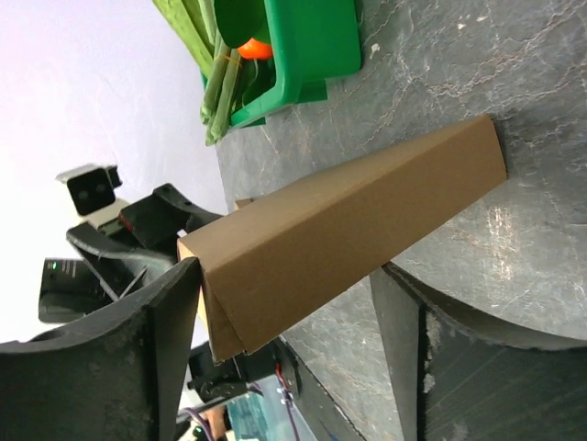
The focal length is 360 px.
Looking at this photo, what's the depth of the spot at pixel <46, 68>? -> Close to 69.6 centimetres.
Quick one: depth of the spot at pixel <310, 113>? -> Approximately 31.4 centimetres.
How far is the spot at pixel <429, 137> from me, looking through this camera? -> That's 16.6 centimetres.
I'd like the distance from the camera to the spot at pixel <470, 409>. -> I'd say 7.0 centimetres.
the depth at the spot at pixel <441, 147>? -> Around 14.3 centimetres.
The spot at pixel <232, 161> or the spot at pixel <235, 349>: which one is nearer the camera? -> Pretty sure it's the spot at pixel <235, 349>.
